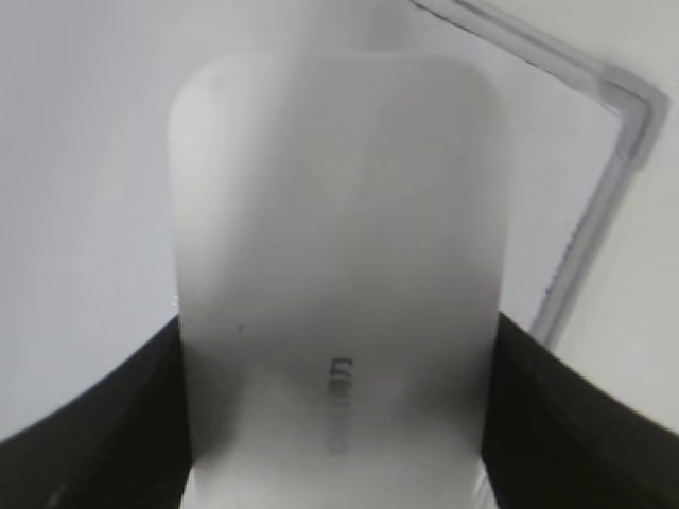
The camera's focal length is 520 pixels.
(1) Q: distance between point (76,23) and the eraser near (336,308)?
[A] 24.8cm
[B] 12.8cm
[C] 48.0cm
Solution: A
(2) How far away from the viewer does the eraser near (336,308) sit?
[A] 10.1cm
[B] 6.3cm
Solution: A
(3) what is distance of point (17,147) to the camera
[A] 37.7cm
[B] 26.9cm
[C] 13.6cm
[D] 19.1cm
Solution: B
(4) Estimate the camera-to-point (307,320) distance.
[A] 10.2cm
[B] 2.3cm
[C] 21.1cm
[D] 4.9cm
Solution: A
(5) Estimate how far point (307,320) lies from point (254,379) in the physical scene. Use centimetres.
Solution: 1.6cm
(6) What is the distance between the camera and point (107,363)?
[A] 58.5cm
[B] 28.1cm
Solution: B
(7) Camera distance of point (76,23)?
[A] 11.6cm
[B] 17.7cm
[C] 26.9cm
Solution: C
